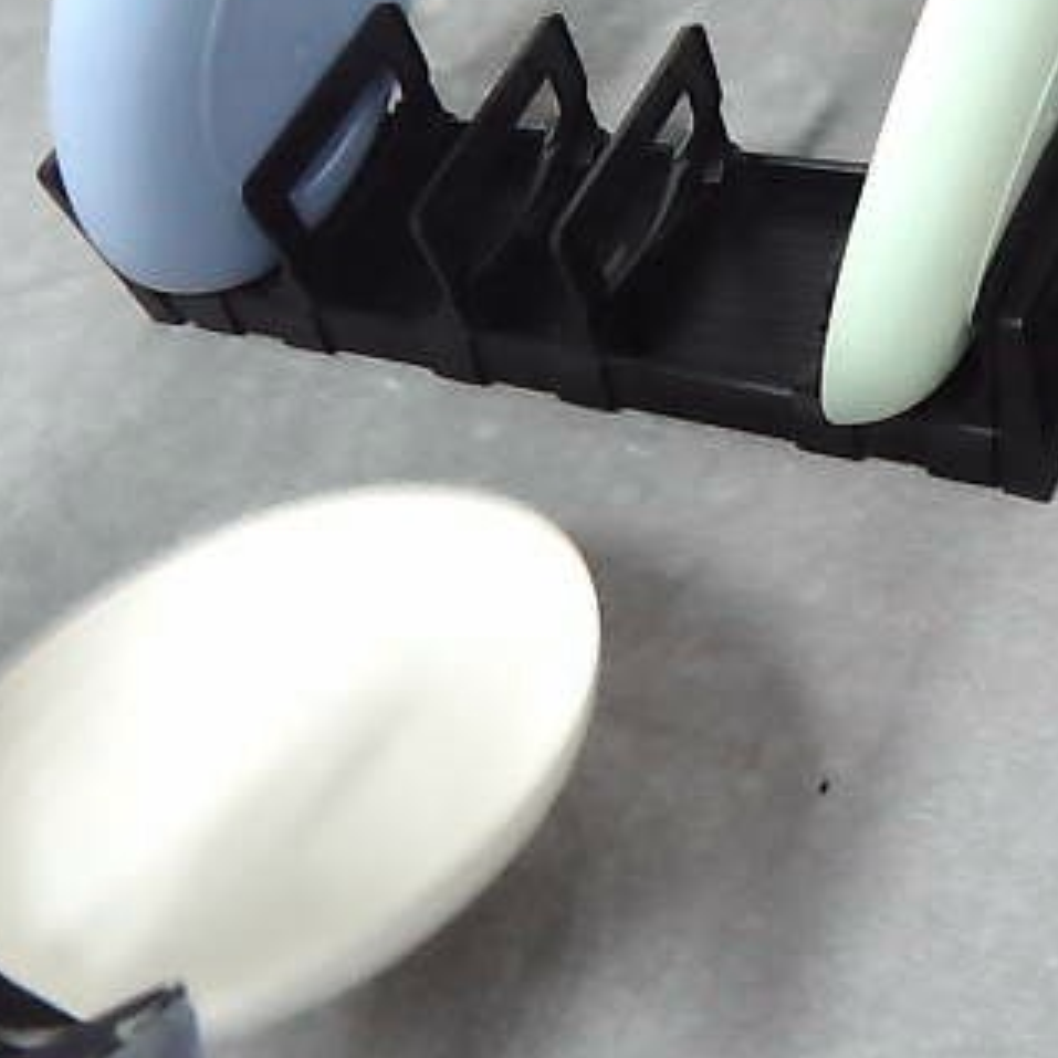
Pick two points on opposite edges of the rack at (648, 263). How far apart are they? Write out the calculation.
Physical size ≈ 12.7 cm
Edge pixels: (615, 407), (692, 26)
Size in the image = √((692 − 615)² + (407 − 26)²) = 389 px
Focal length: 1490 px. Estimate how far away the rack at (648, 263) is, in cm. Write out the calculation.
Depth = focal length × physical size / size in the image = 1490 × 12.7 / 389 = 48.6 cm
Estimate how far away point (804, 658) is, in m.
0.465
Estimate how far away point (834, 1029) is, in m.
0.406
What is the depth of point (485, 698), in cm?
43.4
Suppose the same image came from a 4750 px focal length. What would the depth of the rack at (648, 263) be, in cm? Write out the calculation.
Depth = focal length × physical size / size in the image = 4750 × 12.7 / 389 = 155.1 cm
